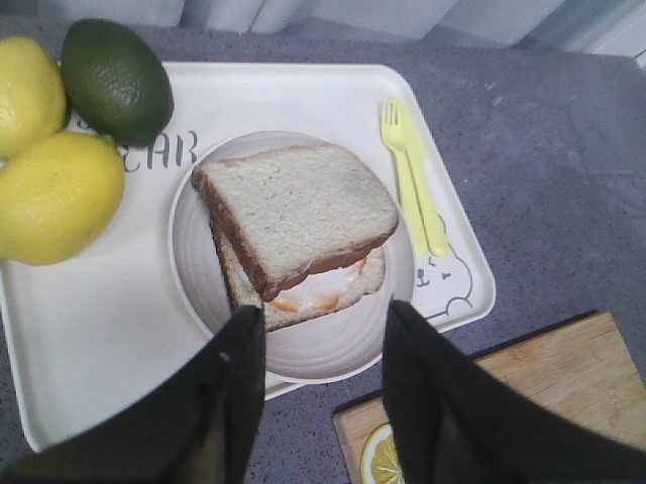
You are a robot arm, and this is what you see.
How do the surface at column 31, row 172 and the tray @ column 102, row 334 compare, which is closer to the camera? -> The surface at column 31, row 172.
Is distance camera to the surface at column 625, row 102 smaller than 100cm? True or false? -> True.
Find the depth of the surface at column 222, row 344. In cm, please. -> Approx. 9.3cm.
Estimate depth: the plain bread slice @ column 298, row 207. In cm, please. -> Approx. 34.7cm.
The plain bread slice @ column 298, row 207 from the tray @ column 102, row 334, distance (cm)? -> Approx. 14.7cm.
Depth estimate for the surface at column 568, row 373, please. In cm, please. -> Approx. 45.2cm.
How far is the surface at column 233, row 140 from me, looking through this camera (cm)? -> Approx. 37.2cm.
